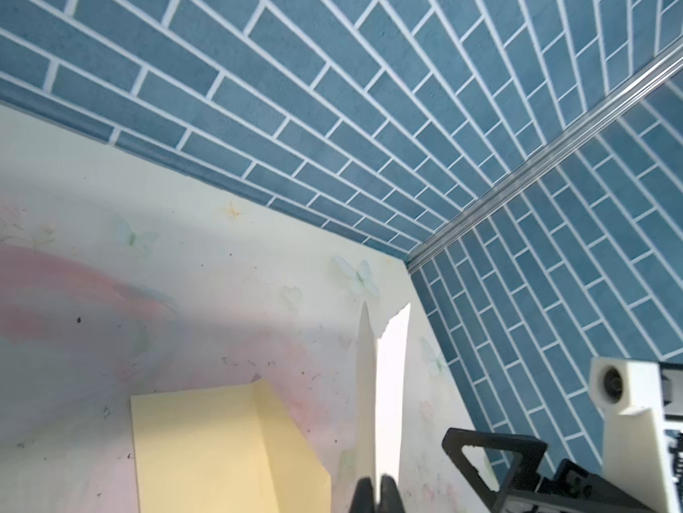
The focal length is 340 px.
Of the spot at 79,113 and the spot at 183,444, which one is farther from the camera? the spot at 79,113
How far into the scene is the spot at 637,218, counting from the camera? 22.5 inches
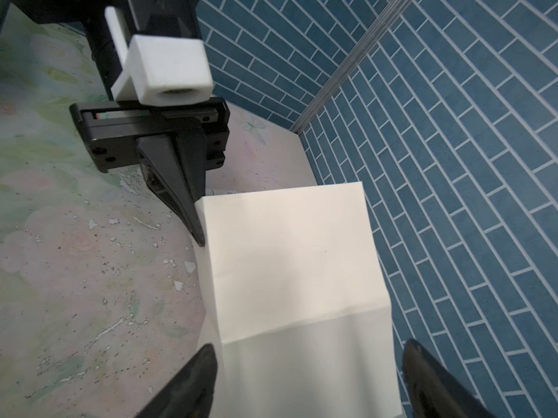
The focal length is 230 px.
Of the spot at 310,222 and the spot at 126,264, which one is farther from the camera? the spot at 126,264
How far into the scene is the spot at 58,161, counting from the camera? 15.5 inches
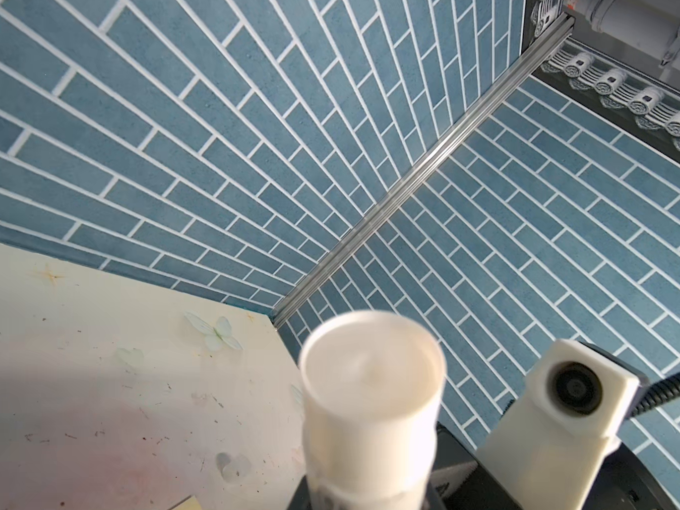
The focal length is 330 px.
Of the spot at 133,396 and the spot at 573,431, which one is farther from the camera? the spot at 133,396
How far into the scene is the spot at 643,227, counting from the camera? 23.5 inches
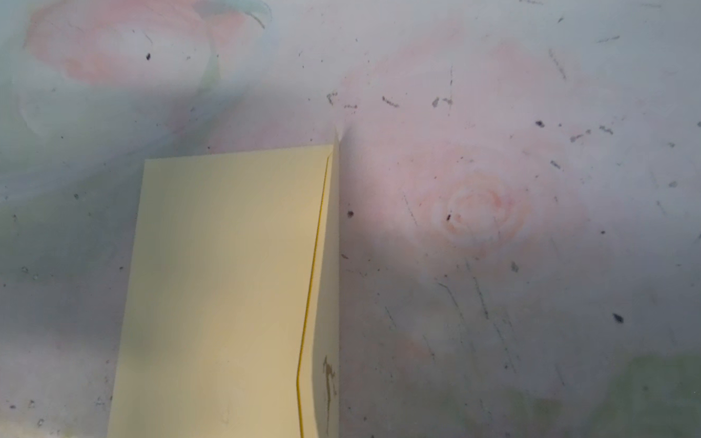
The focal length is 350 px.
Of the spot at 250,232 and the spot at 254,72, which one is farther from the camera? the spot at 254,72
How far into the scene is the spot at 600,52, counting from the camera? 7.8 inches
